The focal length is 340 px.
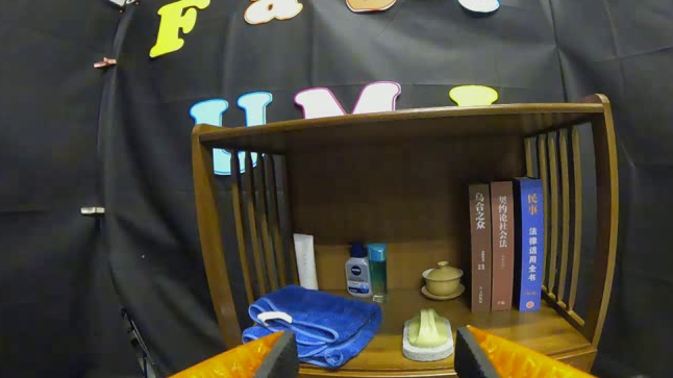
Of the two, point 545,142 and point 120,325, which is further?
point 120,325

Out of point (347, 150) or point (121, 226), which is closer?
point (347, 150)

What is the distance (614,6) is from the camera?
2.175ft

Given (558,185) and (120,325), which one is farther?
(120,325)

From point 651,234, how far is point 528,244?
563mm

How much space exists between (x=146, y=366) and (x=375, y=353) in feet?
4.372

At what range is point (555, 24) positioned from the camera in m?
0.947

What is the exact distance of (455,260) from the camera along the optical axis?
69.2cm

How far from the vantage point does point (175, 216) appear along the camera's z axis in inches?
45.19

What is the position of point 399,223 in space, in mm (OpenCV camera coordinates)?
(134, 85, 719)

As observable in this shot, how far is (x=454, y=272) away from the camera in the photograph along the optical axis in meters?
0.618

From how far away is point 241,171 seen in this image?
578 mm

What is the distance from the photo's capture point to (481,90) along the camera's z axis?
97.5 cm

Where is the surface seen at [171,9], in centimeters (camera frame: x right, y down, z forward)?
(-77.2, -91.2, 120.1)

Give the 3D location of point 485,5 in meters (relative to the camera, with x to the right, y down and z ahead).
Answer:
(0.520, -0.775, 0.987)

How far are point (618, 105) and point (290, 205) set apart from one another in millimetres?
996

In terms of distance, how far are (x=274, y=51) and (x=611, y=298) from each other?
1.473 meters

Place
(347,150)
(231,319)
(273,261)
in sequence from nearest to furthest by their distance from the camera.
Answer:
(231,319)
(273,261)
(347,150)

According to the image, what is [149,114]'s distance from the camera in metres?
1.179

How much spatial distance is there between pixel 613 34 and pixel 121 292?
2106 mm

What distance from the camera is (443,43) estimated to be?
1.007m

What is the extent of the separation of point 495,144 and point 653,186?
1.737ft

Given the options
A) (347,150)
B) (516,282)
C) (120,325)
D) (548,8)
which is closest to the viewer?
(516,282)
